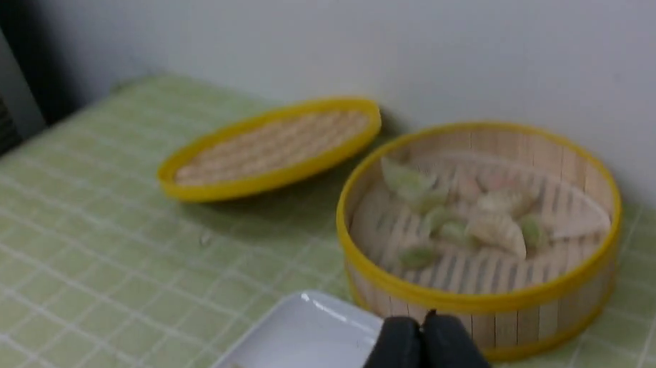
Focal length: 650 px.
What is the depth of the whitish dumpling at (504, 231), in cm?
59.2
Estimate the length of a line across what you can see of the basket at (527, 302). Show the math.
True size: about 26.3 cm
Opposite edges: (349, 177), (613, 283)
Apparent size = sqrt((613 - 349)^2 + (283 - 177)^2) = 284 px
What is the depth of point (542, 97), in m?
0.670
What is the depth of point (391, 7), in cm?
71.4
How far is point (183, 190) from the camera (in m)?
0.661
